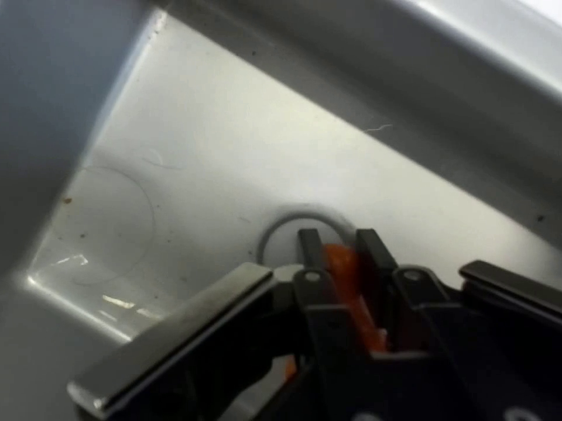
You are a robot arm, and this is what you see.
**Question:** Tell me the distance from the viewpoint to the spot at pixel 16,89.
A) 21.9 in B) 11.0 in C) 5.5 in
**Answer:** C

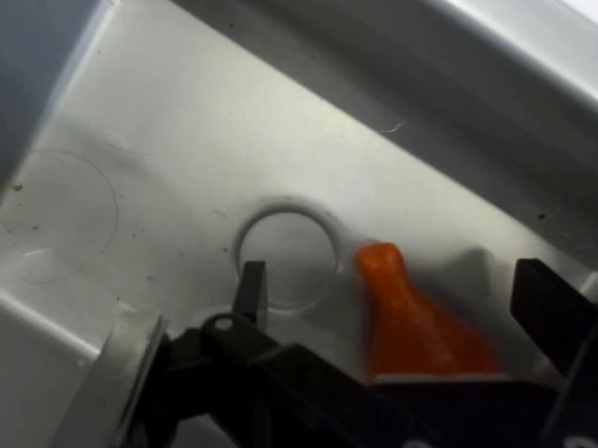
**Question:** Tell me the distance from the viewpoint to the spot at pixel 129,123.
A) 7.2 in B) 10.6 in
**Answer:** A

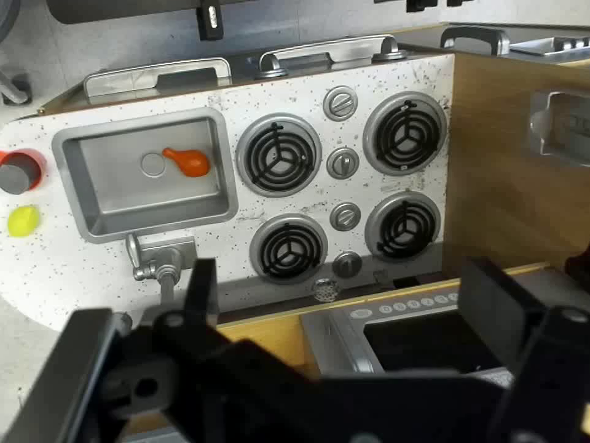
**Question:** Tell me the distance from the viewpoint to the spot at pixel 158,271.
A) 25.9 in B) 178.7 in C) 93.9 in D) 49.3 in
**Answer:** A

